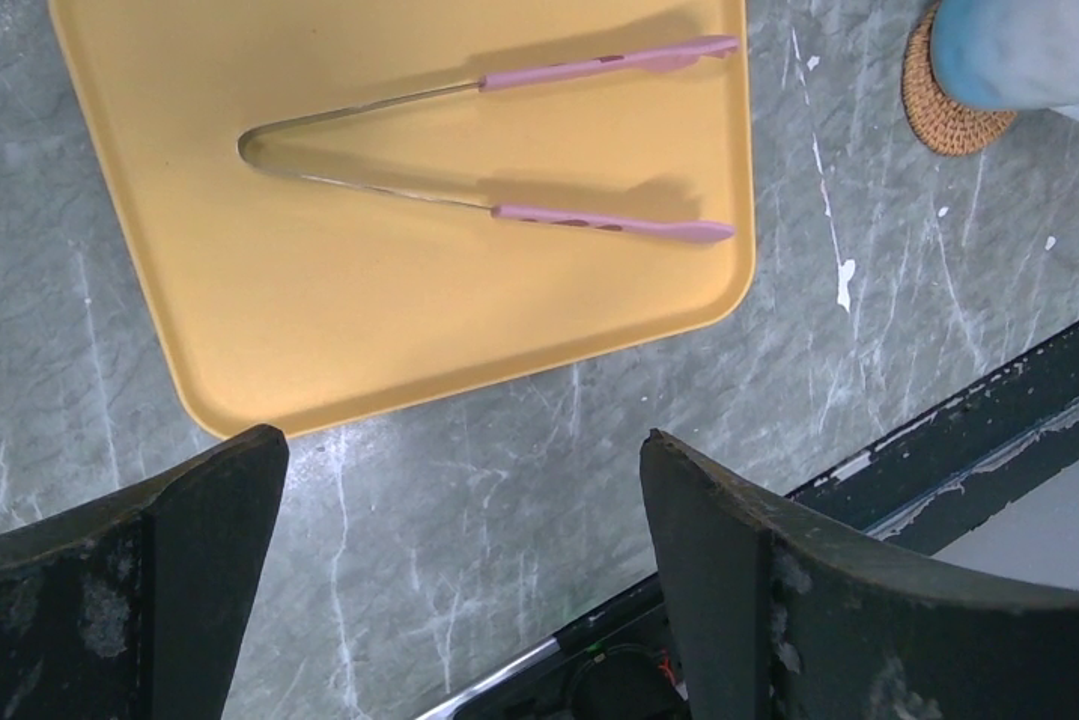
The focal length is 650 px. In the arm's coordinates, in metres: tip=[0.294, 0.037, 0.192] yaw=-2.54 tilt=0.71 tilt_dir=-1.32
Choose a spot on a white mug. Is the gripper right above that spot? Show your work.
White mug: at (1025, 50)
Going straight down, the gripper lands at: (371, 315)
Offset right in the picture ~ 0.318 m
Offset up in the picture ~ 0.131 m
Picture right, in the arm's axes = (cos(yaw), sin(yaw)) = (cos(-2.54), sin(-2.54)) = (-0.824, -0.566)
Picture up, in the arm's axes = (-sin(yaw), cos(yaw)) = (0.566, -0.824)
Move = offset right * picture right + offset up * picture up = 0.318 * (-0.824, -0.566) + 0.131 * (0.566, -0.824) = (-0.188, -0.288) m
Goal = tip + move = (0.294, 0.037) + (-0.188, -0.288) = (0.106, -0.251) m
Distance to move = sqrt((-0.188)**2 + (-0.288)**2) = 0.344 m
Lined up (within 0.02 m)? 0.344 >= 0.02, so no
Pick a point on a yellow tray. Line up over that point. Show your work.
Yellow tray: at (352, 305)
Going straight down, the gripper lands at: (371, 315)
Offset right in the picture ~ -0.009 m
Offset up in the picture ~ 0.005 m
Picture right, in the arm's axes = (cos(yaw), sin(yaw)) = (cos(-2.54), sin(-2.54)) = (-0.824, -0.566)
Picture up, in the arm's axes = (-sin(yaw), cos(yaw)) = (0.566, -0.824)
Move = offset right * picture right + offset up * picture up = -0.009 * (-0.824, -0.566) + 0.005 * (0.566, -0.824) = (0.010, 0.001) m
Goal = tip + move = (0.294, 0.037) + (0.010, 0.001) = (0.304, 0.038) m
Distance to move = sqrt(0.010**2 + 0.001**2) = 0.010 m
Lined up to begin with (within 0.02 m)? 0.010 < 0.02, so yes
